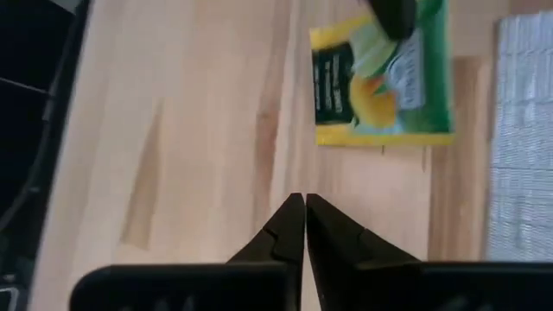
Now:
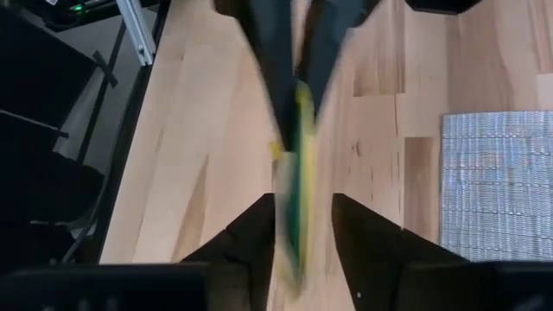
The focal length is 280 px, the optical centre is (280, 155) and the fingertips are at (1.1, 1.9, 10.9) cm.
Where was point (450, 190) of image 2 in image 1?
[508, 137]
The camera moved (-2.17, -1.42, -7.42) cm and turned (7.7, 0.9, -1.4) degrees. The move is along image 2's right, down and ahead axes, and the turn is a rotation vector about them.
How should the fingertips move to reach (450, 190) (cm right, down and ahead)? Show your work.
Match in image 1: (508, 137)
Lens distortion: small
With the camera's turn undone = (508, 137) rotated by (-7.7, -0.9, 1.4) degrees = (501, 180)
Parallax in x = 501 - 450 = 51 px
Pixels from centre = 501 - 280 = 221 px
Depth = (focal length × move right - pixels from centre × move ahead) / parallax = (280 × (-2.17) - 221 × (-7.42)) / 51 = (-607.6 - (-1639.82)) / 51 = 1032.22 / 51 = 20.2 cm
Right of the camera ≈ 12.4 cm
Down from the camera ≈ 2.6 cm
Offset = (right, down, depth) - fingertips = (12.4, 2.6, 20.2) - (1.1, 1.9, 10.9) = (11.3, 0.7, 9.3) cm
Would the fingertips close on that exact spot? no
